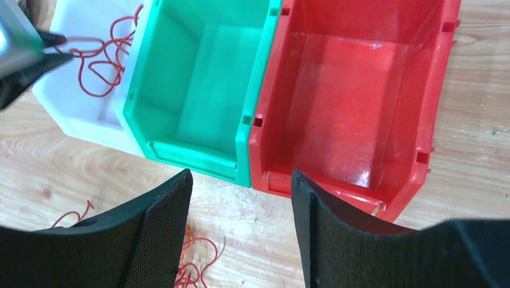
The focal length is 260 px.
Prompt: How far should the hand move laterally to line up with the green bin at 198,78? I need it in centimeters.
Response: Left by 5.8 cm

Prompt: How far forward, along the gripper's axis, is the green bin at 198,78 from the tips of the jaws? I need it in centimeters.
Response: 16.9 cm

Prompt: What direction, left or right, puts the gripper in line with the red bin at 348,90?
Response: Right

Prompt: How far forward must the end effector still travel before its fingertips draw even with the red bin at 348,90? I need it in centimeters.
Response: 12.3 cm

